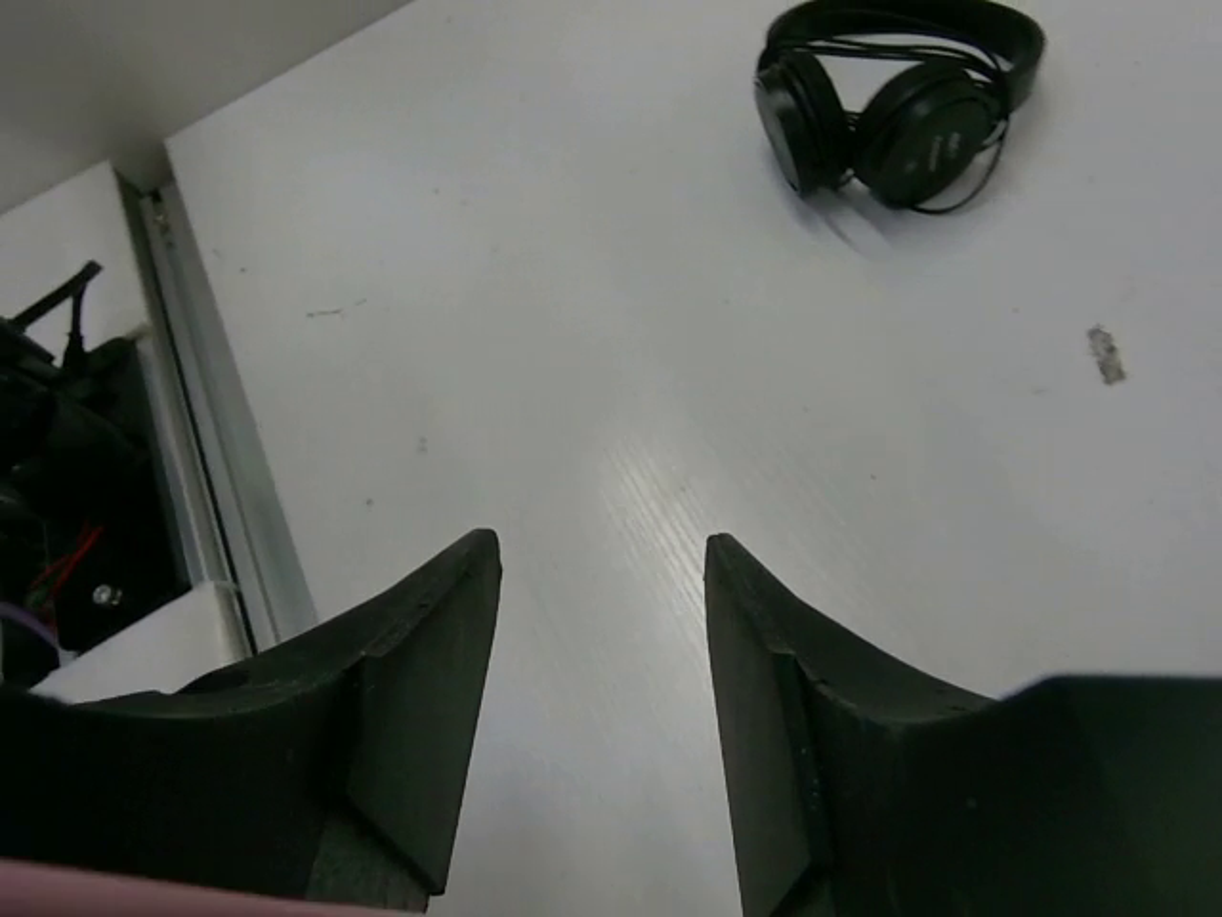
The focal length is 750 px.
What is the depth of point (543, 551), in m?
0.358
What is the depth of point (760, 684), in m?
0.085
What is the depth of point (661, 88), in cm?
48.8
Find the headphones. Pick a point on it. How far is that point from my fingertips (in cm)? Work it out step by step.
Where the fingertips would meet: at (598, 549), depth ≈ 14.9 cm
Headphones: at (944, 109), depth ≈ 35.1 cm
Forward = object depth − fingertip depth = 35.1 − 14.9 = 20.2 cm
Right of the fingertips ≈ 15.5 cm
Down from the fingertips ≈ -18.1 cm
Total distance = √(forward² + right² + down²) = √(20.2² + 15.5² + (-18.1)²) = 31.2 cm
